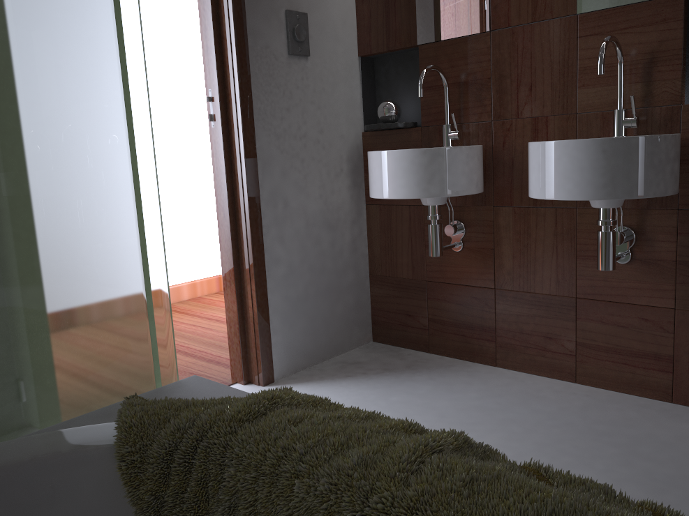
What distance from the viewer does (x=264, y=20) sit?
226 centimetres

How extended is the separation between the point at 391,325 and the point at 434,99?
3.27 ft

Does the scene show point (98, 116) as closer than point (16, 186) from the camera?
No

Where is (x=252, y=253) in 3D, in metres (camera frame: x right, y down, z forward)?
(-0.34, -0.02, 2.29)

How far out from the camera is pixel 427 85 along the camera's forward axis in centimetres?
244

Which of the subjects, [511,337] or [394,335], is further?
[394,335]

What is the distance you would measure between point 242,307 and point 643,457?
1.43 meters

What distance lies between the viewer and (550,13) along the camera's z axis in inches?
81.8

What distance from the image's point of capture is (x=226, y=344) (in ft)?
9.60

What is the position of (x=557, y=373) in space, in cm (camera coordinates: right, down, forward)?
(78, 42, 227)

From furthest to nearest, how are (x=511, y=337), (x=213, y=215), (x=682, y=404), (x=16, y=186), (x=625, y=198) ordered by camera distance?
(x=213, y=215)
(x=511, y=337)
(x=682, y=404)
(x=625, y=198)
(x=16, y=186)

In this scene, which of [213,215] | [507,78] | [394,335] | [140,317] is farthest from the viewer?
[213,215]

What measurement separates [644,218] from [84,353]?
1.71 metres

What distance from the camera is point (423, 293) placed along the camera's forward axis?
2.62m

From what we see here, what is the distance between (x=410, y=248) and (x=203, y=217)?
184 centimetres

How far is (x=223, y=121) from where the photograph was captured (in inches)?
88.3

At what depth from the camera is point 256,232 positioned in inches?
90.4

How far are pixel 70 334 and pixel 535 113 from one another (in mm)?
1719

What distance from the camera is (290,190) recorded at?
2410 mm

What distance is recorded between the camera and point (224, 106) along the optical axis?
7.36 feet

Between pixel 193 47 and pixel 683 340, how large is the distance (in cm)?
319

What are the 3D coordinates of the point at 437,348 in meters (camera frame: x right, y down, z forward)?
(0.39, 0.38, 2.62)

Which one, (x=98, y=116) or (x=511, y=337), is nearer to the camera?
(x=98, y=116)
